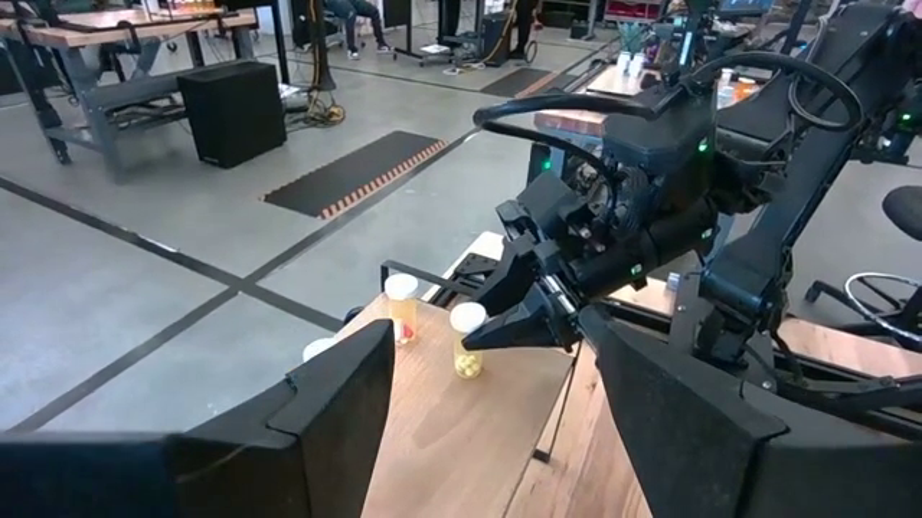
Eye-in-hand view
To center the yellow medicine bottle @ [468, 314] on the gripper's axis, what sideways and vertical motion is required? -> 0.3 in to the left and 4.2 in down
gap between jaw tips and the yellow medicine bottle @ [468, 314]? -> 10.1 in
